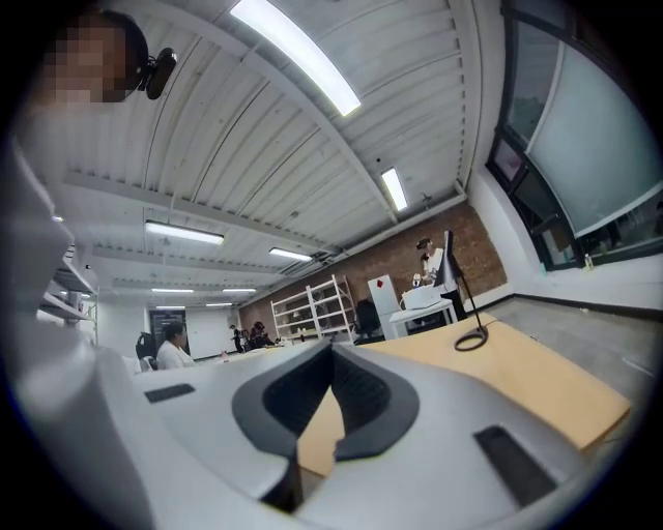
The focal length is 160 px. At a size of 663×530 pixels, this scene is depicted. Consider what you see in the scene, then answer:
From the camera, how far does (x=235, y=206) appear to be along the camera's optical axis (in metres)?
2.157

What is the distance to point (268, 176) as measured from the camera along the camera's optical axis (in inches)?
72.73

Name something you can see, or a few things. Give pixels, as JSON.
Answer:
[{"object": "bare tabletop", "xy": [518, 383]}]

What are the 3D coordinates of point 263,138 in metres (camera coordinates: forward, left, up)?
(1.341, 0.710, 1.365)

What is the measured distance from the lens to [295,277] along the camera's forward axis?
5.209 metres

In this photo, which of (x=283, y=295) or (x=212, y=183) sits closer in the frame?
(x=212, y=183)

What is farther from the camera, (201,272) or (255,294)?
(255,294)

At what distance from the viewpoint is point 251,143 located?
1351 mm

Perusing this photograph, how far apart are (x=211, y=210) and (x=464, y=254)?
5.038 m

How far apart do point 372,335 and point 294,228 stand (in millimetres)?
3258

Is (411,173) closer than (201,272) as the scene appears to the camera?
Yes

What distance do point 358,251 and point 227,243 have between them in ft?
10.906

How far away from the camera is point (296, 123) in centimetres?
129.4

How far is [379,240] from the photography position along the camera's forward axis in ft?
13.202

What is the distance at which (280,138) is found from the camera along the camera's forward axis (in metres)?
1.402

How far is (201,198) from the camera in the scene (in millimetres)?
1750

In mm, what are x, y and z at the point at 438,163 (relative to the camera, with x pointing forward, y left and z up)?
(2201, -1993, 1847)

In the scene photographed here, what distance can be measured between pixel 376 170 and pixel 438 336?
242.1 centimetres
